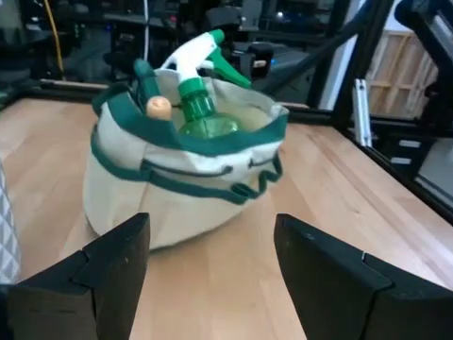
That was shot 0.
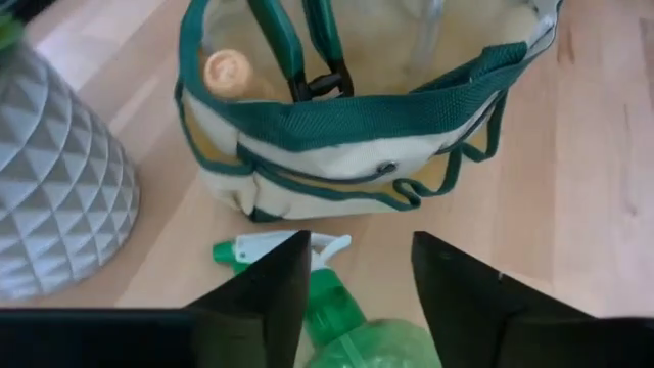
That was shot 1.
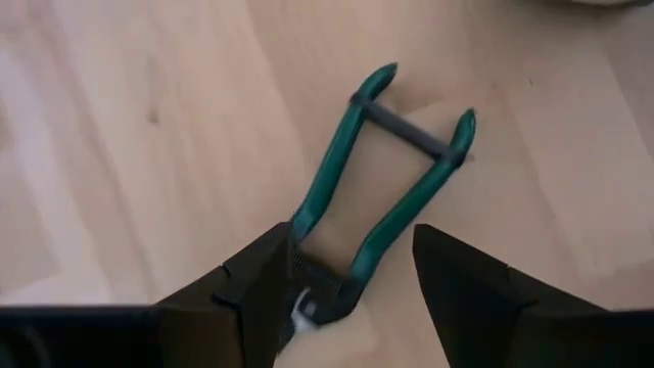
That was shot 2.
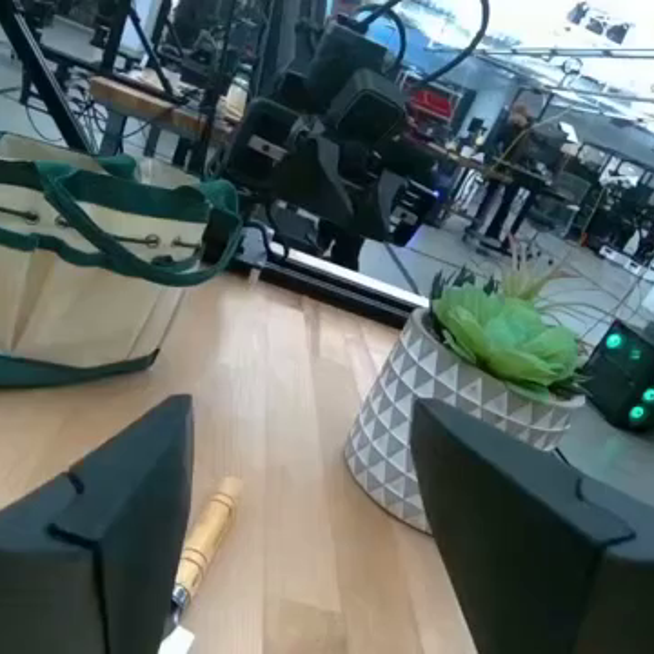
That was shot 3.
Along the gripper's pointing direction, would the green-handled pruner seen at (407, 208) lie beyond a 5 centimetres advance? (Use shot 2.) no
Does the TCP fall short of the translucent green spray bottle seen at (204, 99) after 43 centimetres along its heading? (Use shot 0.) no
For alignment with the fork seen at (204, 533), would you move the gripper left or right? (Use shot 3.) left
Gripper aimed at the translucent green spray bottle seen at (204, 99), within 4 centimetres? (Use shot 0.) yes
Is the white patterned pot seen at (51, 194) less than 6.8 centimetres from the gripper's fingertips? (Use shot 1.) no
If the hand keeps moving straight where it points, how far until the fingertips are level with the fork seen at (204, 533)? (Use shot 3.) 16.6 centimetres
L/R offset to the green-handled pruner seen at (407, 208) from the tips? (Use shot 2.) right 2.5 centimetres
